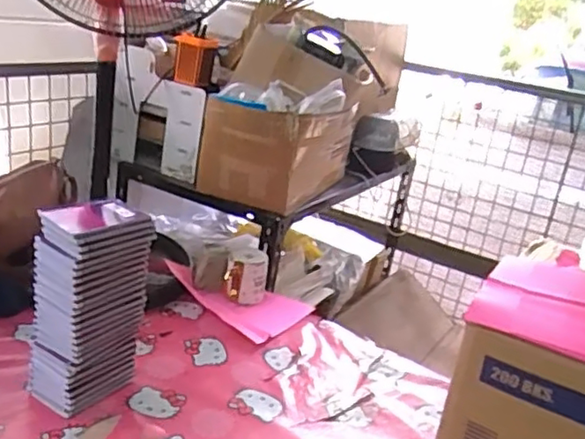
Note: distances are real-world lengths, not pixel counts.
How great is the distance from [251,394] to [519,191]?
1.22 metres

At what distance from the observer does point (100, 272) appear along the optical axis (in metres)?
0.83

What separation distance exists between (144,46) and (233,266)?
55.2cm

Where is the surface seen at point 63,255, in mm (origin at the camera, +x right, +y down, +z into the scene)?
(-299, 47, 799)

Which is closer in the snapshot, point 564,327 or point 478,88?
point 564,327

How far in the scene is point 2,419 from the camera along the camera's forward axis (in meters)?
0.84

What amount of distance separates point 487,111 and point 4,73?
4.287 ft

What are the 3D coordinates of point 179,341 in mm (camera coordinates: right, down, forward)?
(-201, 216, 1094)

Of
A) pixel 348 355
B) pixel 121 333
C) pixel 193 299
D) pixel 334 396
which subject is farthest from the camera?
pixel 193 299

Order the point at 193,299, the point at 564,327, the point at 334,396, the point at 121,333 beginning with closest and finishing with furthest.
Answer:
the point at 564,327
the point at 121,333
the point at 334,396
the point at 193,299

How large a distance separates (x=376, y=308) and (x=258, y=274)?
779 millimetres

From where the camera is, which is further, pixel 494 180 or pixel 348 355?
pixel 494 180

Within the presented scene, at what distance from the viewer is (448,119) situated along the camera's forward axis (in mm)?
1909

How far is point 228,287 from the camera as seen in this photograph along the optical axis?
1.24m

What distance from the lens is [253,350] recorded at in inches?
43.29

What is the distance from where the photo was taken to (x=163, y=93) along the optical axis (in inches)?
54.72

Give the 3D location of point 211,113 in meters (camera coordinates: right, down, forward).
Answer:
(-0.171, -0.224, 1.308)

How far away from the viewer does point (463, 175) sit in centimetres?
194.6

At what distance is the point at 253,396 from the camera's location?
3.203ft

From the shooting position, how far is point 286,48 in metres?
1.30

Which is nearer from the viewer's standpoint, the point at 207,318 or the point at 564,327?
the point at 564,327

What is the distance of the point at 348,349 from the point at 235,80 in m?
0.63

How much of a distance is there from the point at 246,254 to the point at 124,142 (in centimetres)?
43.0
